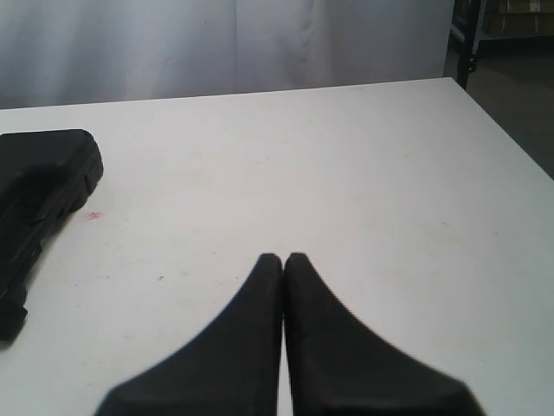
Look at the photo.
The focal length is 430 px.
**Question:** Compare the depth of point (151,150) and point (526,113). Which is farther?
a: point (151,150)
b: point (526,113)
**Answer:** b: point (526,113)

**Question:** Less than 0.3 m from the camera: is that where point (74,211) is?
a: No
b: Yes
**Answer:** a: No

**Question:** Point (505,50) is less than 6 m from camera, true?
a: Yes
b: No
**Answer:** a: Yes

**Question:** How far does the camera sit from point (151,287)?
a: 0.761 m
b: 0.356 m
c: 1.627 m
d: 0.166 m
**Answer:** b: 0.356 m

